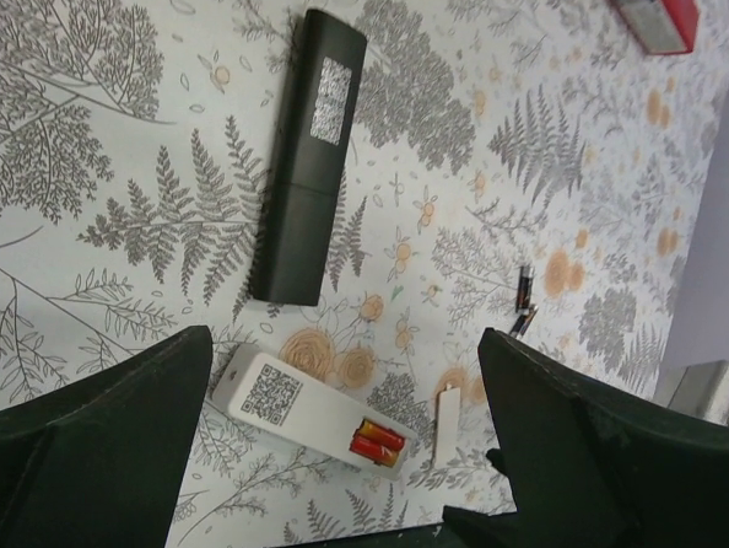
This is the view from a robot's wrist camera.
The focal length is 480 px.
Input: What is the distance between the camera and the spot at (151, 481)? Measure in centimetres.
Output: 10.4 centimetres
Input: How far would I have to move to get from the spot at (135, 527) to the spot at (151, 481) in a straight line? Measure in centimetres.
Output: 1.0 centimetres
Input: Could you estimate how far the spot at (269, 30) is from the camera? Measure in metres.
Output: 0.240 metres
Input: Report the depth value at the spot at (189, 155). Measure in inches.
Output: 8.7 inches
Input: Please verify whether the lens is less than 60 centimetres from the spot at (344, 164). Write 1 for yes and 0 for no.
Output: 1
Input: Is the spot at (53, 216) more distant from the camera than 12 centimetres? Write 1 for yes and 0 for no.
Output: 1
